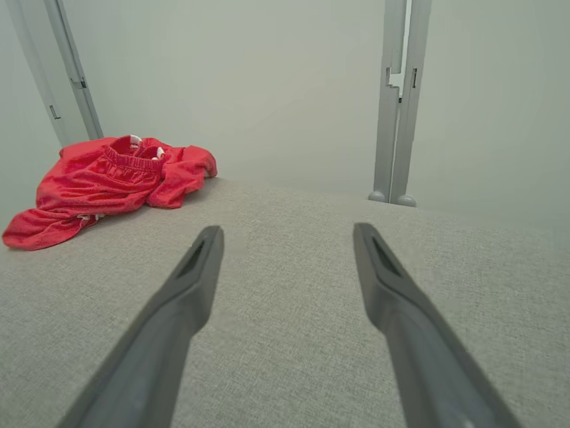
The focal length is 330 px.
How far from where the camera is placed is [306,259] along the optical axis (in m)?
0.327

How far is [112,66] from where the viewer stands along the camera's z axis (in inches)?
38.29

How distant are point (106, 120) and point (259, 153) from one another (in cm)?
62.8

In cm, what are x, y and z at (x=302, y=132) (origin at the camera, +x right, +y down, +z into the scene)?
(4.2, -19.6, 77.6)

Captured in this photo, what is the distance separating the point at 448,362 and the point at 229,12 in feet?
2.751

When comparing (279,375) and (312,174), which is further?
(312,174)

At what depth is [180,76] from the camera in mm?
869

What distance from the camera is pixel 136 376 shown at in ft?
0.199

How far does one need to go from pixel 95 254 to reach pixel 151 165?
15.0cm

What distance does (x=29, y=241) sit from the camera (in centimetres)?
39.0

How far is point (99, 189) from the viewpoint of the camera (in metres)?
0.416

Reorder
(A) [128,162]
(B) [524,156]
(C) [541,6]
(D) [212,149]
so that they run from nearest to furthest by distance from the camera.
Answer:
(A) [128,162], (C) [541,6], (B) [524,156], (D) [212,149]

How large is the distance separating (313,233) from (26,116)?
2.720ft

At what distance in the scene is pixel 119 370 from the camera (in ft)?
0.200

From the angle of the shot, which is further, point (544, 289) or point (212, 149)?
point (212, 149)

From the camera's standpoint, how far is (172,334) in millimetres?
71

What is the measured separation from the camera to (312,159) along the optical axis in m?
0.798

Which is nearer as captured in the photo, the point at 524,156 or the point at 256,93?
the point at 524,156

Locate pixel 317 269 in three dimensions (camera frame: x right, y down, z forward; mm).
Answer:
(31, 53, 311)

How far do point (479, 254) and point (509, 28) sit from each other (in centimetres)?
43.3

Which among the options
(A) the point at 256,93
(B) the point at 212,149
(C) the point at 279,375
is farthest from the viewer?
(B) the point at 212,149

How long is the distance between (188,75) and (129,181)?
1.740 ft

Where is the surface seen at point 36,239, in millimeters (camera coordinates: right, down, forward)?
(-311, 32, 390)
